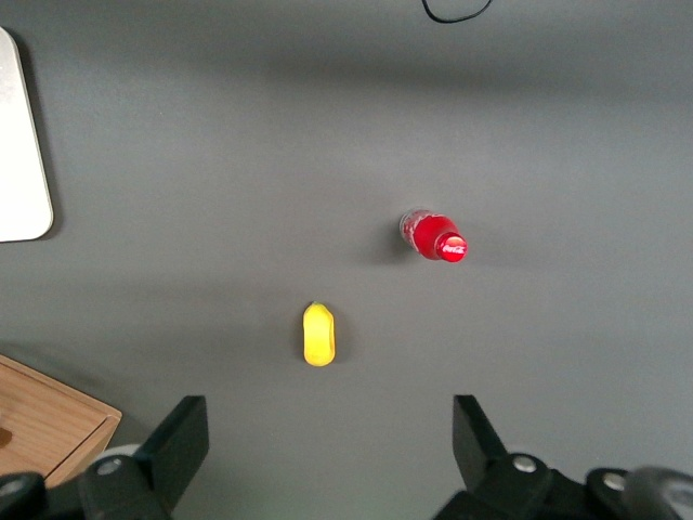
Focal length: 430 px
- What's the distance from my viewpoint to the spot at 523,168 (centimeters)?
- 59.3 cm
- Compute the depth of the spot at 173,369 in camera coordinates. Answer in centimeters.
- 62.8 cm
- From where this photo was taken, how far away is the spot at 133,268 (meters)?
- 0.593 m
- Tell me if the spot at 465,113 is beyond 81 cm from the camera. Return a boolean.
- false
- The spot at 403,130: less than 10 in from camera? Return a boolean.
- false
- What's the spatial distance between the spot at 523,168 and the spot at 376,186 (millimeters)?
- 205 mm
